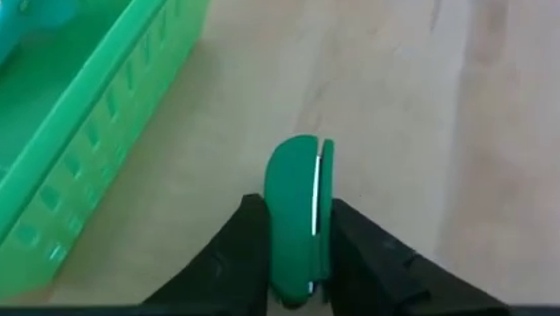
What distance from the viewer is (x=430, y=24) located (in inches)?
7.64

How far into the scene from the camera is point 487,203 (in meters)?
0.165

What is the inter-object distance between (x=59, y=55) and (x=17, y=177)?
0.307 feet

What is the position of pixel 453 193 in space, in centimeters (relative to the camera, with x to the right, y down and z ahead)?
(6.5, 1.3, 16.5)

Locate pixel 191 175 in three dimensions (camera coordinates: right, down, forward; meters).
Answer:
(-0.031, 0.006, 0.151)

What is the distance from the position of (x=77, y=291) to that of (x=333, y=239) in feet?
0.293

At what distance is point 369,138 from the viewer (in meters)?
0.168

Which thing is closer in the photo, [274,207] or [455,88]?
[274,207]

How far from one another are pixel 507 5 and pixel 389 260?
7.16 inches

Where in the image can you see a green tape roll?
[293,198]

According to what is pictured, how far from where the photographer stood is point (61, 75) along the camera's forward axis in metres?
0.151

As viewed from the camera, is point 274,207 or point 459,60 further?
point 459,60

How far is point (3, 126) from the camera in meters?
0.142

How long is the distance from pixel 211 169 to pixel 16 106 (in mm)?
72

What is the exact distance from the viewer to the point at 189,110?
161 mm

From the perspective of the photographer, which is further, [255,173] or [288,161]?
[255,173]

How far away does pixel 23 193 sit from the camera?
0.077 m

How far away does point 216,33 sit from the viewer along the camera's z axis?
0.578 feet
